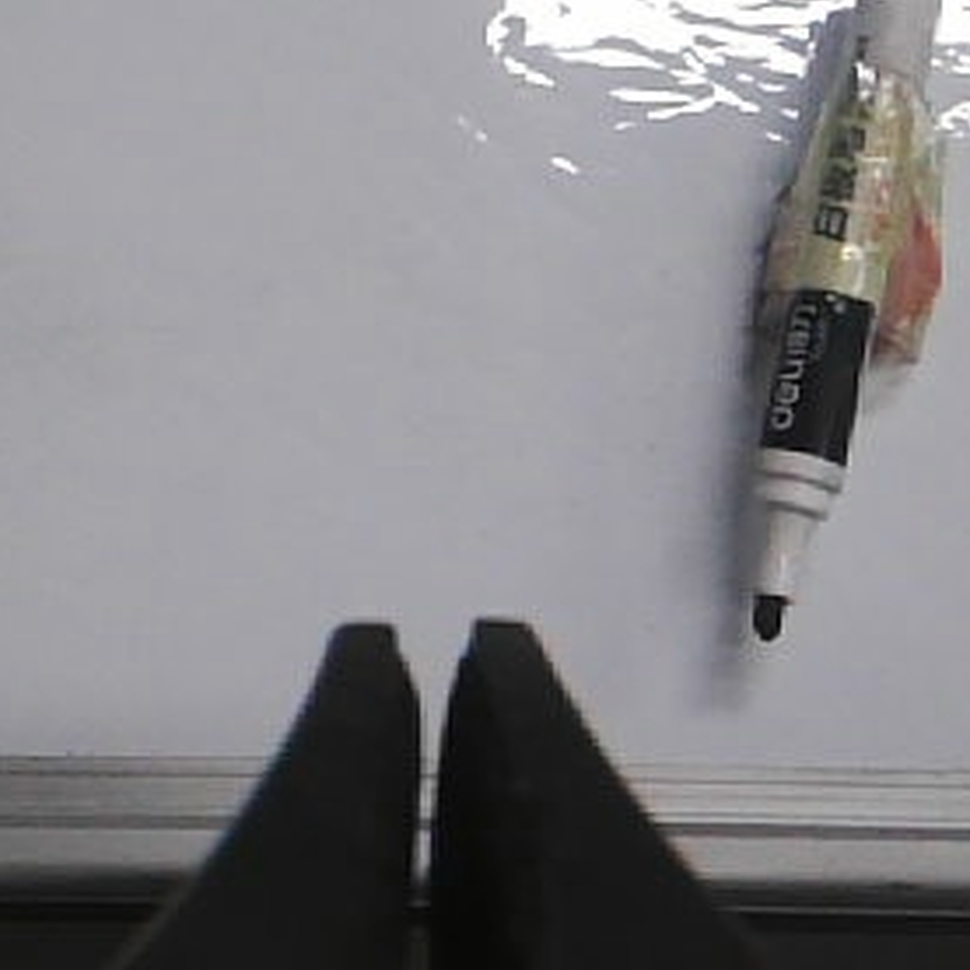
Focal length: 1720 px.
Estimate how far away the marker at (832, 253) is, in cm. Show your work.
Physical size ≈ 2.0 cm
Edge pixels: (774, 238), (886, 267)
Size in pixels = √((886 − 774)² + (267 − 238)²) = 116 px
Depth = focal length × physical size ÷ size in pixels = 1720 × 2.0 ÷ 116 = 29.7 cm
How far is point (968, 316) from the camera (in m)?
0.31
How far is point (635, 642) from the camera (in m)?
0.29
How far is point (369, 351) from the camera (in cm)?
30.2
